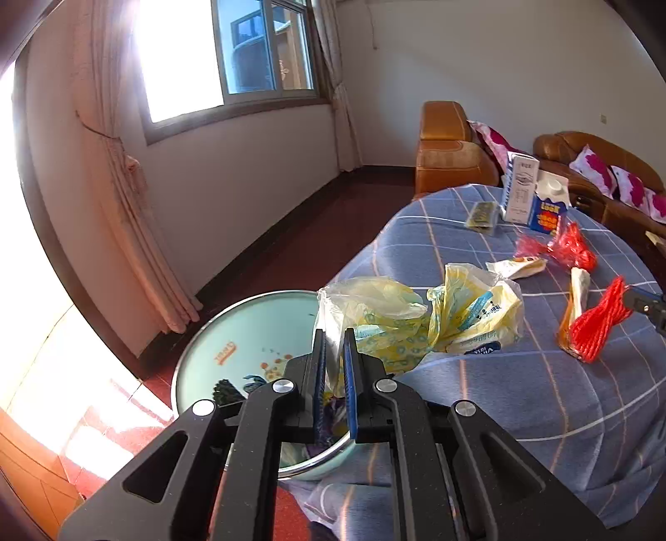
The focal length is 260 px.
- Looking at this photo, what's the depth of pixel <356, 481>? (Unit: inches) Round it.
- Depth: 7 in.
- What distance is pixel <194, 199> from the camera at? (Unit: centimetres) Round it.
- Somewhere near 105 cm.
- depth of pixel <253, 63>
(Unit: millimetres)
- Approximately 1209 mm.
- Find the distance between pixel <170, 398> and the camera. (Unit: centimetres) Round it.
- It's about 79 cm away.
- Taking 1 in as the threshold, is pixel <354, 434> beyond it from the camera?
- yes
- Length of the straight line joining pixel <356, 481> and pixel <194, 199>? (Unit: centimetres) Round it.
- ~123 cm
